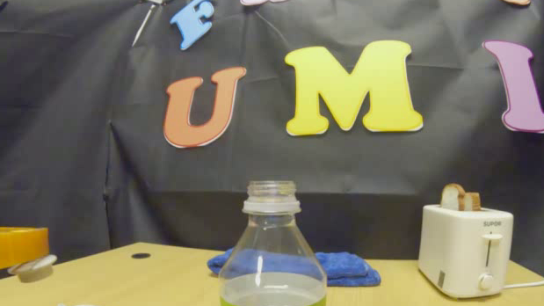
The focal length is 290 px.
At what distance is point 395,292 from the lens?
1.306ft

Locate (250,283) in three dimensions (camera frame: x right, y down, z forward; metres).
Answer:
(-0.011, 0.072, 0.124)

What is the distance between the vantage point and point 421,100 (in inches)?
25.27

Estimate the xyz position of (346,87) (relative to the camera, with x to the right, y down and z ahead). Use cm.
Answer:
(19.8, -21.2, 74.4)

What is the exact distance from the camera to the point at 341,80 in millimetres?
757

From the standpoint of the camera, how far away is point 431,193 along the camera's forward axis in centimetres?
57.9

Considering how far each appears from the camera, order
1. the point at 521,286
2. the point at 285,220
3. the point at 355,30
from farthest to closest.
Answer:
the point at 355,30, the point at 521,286, the point at 285,220

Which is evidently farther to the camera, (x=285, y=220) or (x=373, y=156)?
(x=373, y=156)

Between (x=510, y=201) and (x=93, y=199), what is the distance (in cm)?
141.3

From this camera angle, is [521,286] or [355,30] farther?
[355,30]

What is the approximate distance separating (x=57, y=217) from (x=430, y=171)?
49.63 inches

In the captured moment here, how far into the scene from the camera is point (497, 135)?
522 mm

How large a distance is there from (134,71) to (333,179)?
1180mm

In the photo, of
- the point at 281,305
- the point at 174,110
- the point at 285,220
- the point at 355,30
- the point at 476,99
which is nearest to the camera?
the point at 281,305

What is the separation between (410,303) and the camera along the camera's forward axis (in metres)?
0.34

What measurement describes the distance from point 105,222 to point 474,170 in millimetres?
1297

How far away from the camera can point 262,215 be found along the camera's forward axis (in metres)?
0.15

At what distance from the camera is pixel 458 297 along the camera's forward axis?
328 millimetres

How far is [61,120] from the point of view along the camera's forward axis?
37.99 inches

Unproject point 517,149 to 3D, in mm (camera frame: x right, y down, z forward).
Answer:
(576, -56, 491)

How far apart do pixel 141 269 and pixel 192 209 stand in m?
0.31

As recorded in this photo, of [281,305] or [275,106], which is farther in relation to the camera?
[275,106]

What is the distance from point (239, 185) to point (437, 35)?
78.1 cm
